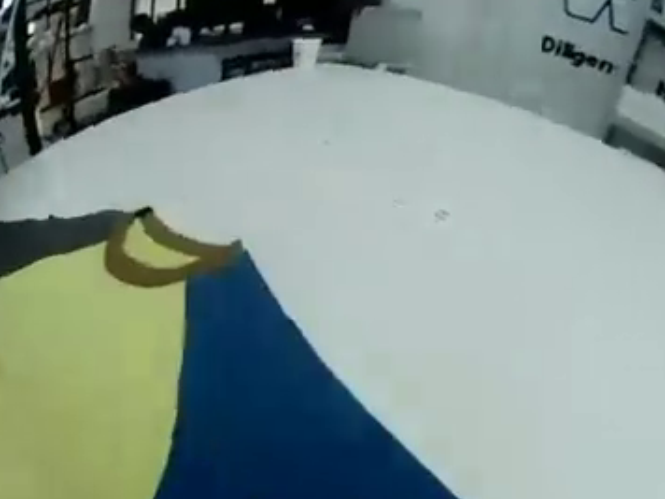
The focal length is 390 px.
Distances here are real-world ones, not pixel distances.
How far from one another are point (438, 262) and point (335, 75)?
2.435 feet

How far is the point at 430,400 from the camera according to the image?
7.26 inches

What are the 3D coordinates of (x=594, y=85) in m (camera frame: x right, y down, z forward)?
(1.438, -1.079, 1.835)

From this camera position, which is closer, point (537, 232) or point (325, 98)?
point (537, 232)

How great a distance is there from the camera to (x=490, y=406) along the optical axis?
0.180m

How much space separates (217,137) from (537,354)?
18.24 inches

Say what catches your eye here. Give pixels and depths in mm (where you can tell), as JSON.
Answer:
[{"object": "blue sleeve", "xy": [282, 432], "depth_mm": 167}, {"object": "lettered wall", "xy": [617, 12]}]

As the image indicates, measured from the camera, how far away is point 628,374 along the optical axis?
0.192 metres

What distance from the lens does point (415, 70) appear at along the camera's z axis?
226.8 cm

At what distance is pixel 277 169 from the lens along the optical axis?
410 millimetres

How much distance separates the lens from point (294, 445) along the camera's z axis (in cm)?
16.1

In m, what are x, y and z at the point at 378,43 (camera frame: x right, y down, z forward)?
(0.207, -1.267, 2.182)

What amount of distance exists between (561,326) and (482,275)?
67mm

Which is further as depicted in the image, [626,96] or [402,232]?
[626,96]

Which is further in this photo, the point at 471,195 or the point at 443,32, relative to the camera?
the point at 443,32

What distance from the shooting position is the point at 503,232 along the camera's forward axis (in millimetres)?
320

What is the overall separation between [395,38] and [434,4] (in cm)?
35.7

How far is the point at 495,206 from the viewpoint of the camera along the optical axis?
1.178 feet
